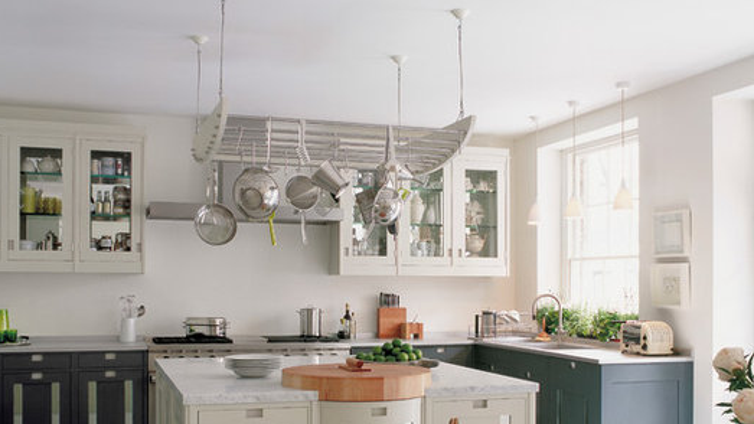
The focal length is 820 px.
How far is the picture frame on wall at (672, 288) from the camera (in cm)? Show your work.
Opposite edges: (671, 261), (671, 308)
Physical size ~ 30.8 cm
Size in the image = 308 - 261 = 47 px
Depth = focal length * physical size / size in the image = 820 * 30.8 / 47 = 537.4 cm
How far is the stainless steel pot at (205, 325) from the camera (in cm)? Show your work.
Opposite edges: (183, 325), (228, 327)
Physical size ~ 34.6 cm
Size in the image = sqrt((228 - 183)**2 + (327 - 325)**2) = 45 px
Depth = focal length * physical size / size in the image = 820 * 34.6 / 45 = 630.5 cm
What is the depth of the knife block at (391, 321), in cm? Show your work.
Opposite edges: (391, 306), (391, 338)
Physical size ~ 27.0 cm
Size in the image = 338 - 306 = 32 px
Depth = focal length * physical size / size in the image = 820 * 27.0 / 32 = 691.9 cm
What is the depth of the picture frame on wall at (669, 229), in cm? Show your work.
Opposite edges: (672, 207), (672, 258)
Physical size ~ 33.2 cm
Size in the image = 258 - 207 = 51 px
Depth = focal length * physical size / size in the image = 820 * 33.2 / 51 = 533.8 cm
